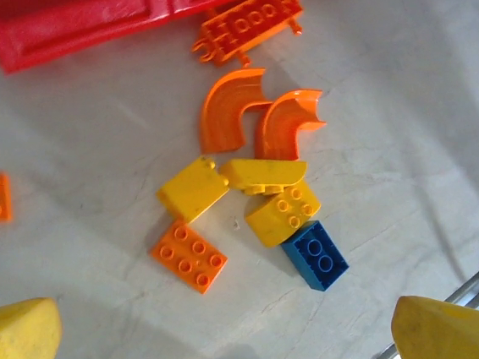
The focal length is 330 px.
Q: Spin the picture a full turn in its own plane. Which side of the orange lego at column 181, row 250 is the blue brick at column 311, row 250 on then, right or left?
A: right
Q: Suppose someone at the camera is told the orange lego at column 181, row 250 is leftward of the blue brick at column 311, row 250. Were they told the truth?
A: yes
